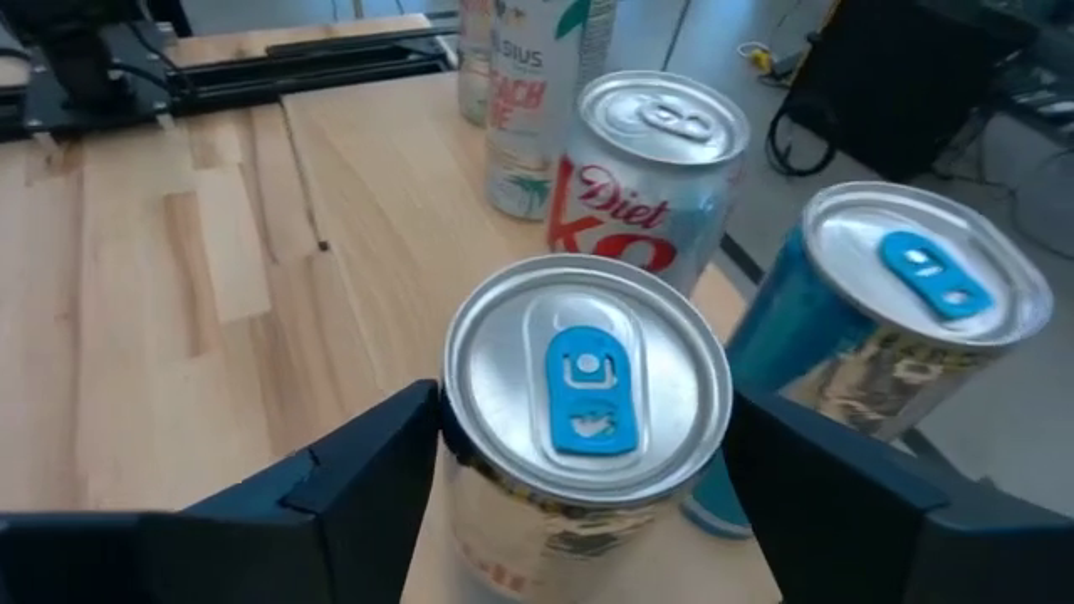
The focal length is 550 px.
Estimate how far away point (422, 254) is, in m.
0.297
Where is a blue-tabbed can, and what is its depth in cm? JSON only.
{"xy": [586, 440], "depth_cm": 8.6}
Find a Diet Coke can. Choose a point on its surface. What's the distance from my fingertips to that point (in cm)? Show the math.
Where the fingertips would meet: at (586, 399), depth: about 10.9 cm
Diet Coke can: at (646, 175), depth: about 16.4 cm
Forward = object depth - fingertip depth = 16.4 - 10.9 = 5.5 cm
Right of the fingertips: about 2.4 cm
Down from the fingertips: about -5.8 cm
Total distance = sqrt(forward^2 + right^2 + down^2) = sqrt(5.5^2 + 2.4^2 + (-5.8)^2) = 8.3 cm
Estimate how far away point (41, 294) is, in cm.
43.1
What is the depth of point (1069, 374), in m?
1.594
